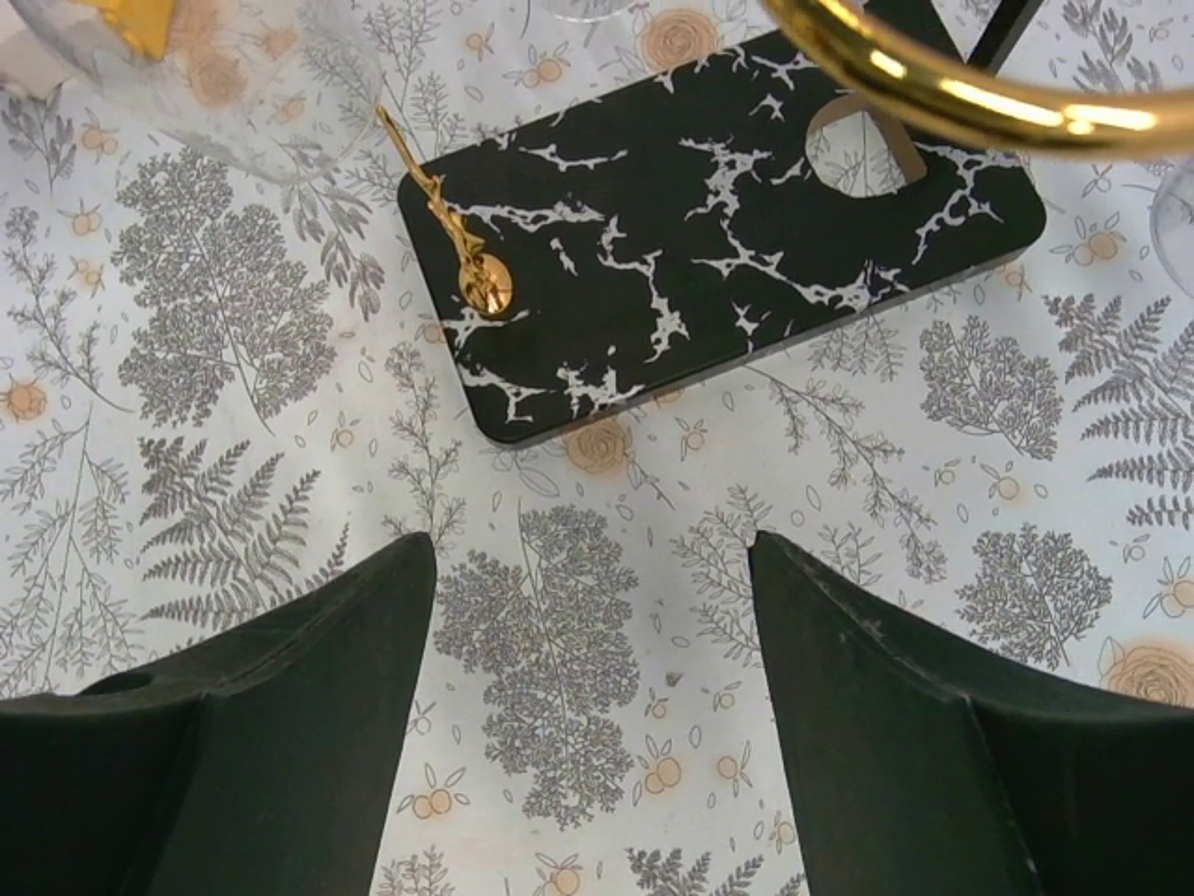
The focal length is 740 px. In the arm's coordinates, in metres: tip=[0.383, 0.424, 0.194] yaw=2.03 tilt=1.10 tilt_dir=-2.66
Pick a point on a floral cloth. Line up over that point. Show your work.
Floral cloth: at (234, 406)
Spot straight below the gripper: (617, 588)
Error right in the picture ~ -0.179 m
Error up in the picture ~ 0.085 m
Picture right, in the arm's axes = (cos(yaw), sin(yaw)) = (cos(2.03), sin(2.03)) = (-0.443, 0.896)
Picture up, in the arm's axes = (-sin(yaw), cos(yaw)) = (-0.896, -0.443)
Move = error right * picture right + error up * picture up = -0.179 * (-0.443, 0.896) + 0.085 * (-0.896, -0.443) = (0.003, -0.198) m
New position = tip + move = (0.383, 0.424) + (0.003, -0.198) = (0.386, 0.226) m
Distance to move = sqrt(0.003**2 + (-0.198)**2) = 0.198 m
Lined up to begin with (within 0.02 m)? 0.198 >= 0.02, so no
